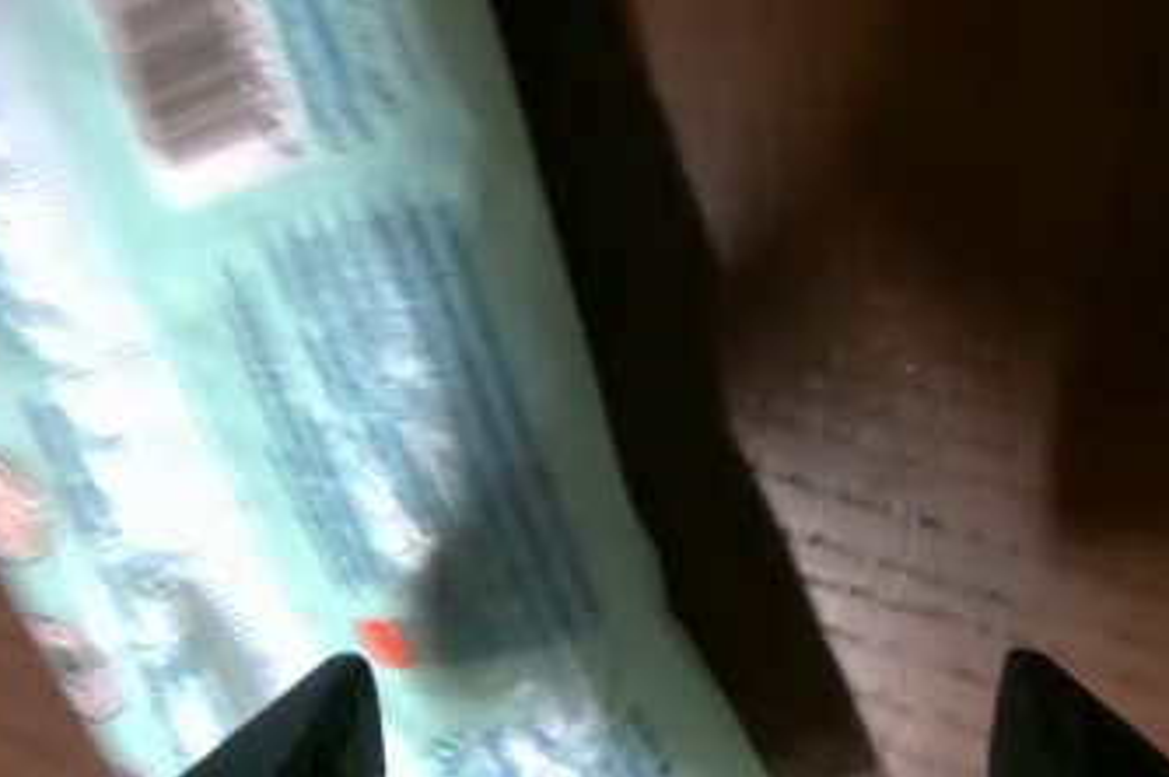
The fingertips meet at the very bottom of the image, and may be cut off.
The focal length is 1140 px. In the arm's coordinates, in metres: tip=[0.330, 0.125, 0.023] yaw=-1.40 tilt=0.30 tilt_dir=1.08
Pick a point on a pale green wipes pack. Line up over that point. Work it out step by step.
Pale green wipes pack: pixel (134, 99)
Spot straight below the gripper: (746, 584)
Offset right in the picture ≈ -0.050 m
Offset up in the picture ≈ 0.053 m
Picture right, in the arm's axes = (cos(yaw), sin(yaw)) = (cos(-1.40), sin(-1.40)) = (0.170, -0.985)
Picture up, in the arm's axes = (-sin(yaw), cos(yaw)) = (0.985, 0.170)
Move = offset right · picture right + offset up · picture up = -0.050 · (0.170, -0.985) + 0.053 · (0.985, 0.170) = (0.044, 0.058) m
Goal = tip + move = (0.330, 0.125) + (0.044, 0.058) = (0.374, 0.183) m
Length of the move = √(0.044² + 0.058²) = 0.073 m
Lined up before moving (within 0.02 m)? 0.073 ≥ 0.02, so no
